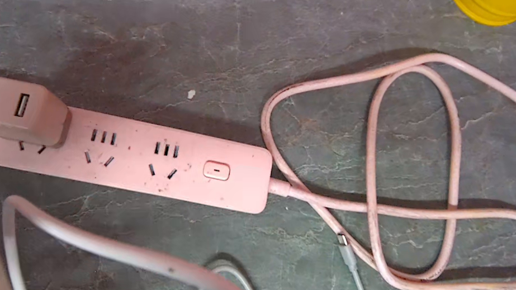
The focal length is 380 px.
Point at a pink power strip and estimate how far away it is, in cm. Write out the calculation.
Location: (117, 152)
Edges: (85, 181), (99, 113)
Size in pixels = sqrt((99 - 85)^2 + (181 - 113)^2) = 69 px
True size ≈ 4.3 cm
Depth = focal length * true size / size in pixels = 380 * 4.3 / 69 = 23.7 cm
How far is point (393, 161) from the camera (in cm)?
31.4
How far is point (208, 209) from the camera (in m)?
0.282
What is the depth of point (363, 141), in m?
0.314
